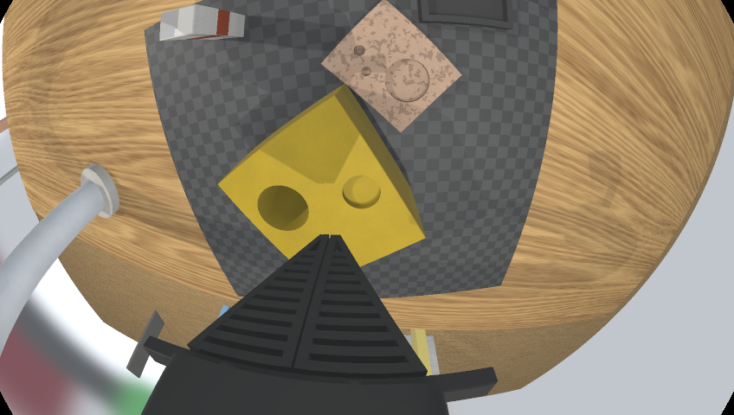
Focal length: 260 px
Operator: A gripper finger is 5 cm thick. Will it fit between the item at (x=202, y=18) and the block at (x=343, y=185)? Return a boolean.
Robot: True
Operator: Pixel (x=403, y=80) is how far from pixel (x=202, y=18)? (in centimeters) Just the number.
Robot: 16
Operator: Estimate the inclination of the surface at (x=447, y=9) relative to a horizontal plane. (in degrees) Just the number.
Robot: 0
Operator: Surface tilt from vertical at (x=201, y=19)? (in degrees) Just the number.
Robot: 0
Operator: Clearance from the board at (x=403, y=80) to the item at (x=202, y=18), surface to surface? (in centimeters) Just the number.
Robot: 8
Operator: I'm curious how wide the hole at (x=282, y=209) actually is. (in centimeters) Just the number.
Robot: 4
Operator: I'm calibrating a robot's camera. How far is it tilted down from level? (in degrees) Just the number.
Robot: 57
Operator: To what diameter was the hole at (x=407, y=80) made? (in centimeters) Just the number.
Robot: 4
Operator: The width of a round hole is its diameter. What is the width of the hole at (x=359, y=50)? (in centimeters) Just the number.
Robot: 1
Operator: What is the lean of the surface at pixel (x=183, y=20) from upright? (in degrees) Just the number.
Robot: 90
